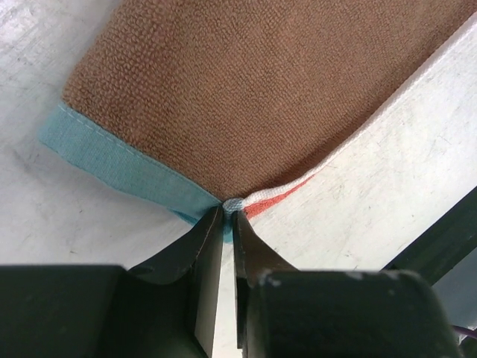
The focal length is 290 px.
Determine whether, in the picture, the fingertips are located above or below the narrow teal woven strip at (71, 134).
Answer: below
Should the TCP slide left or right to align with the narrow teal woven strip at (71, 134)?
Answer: left
